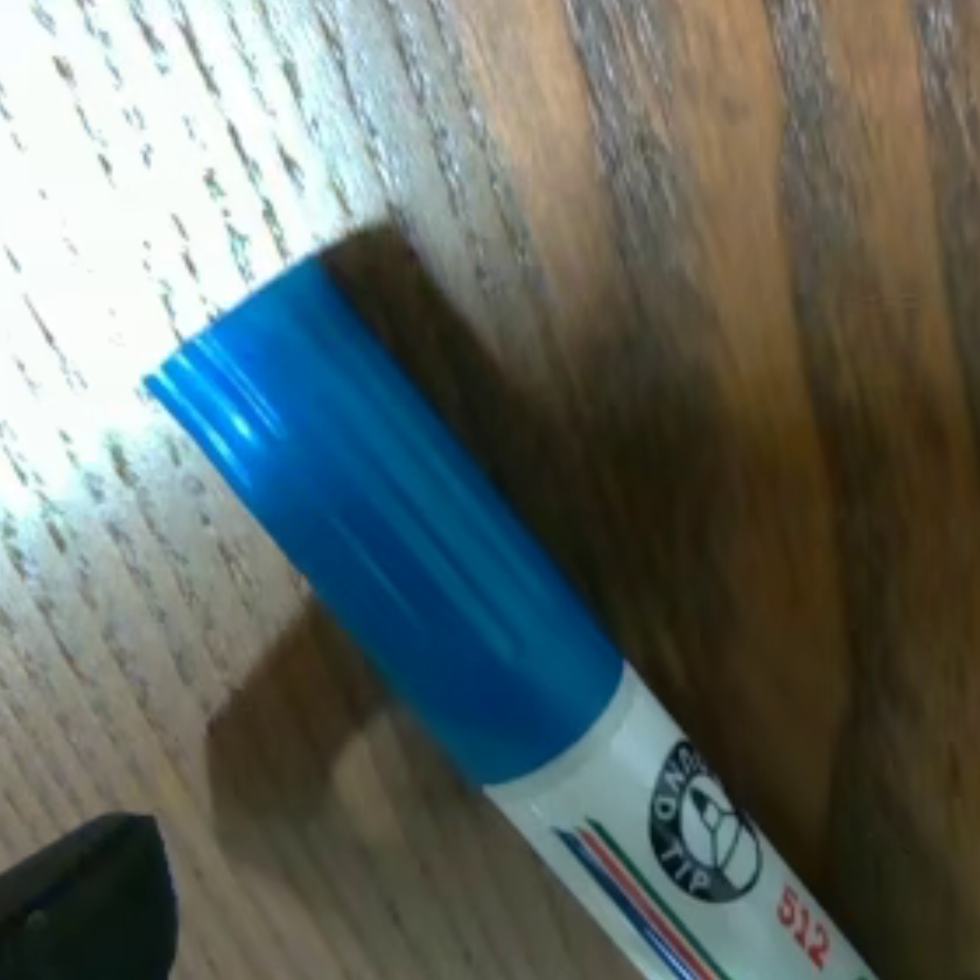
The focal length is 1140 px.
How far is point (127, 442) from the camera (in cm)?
9.2
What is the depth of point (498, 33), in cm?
7.8
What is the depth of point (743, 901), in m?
0.09
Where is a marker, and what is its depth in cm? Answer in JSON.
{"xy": [281, 386], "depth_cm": 7.6}
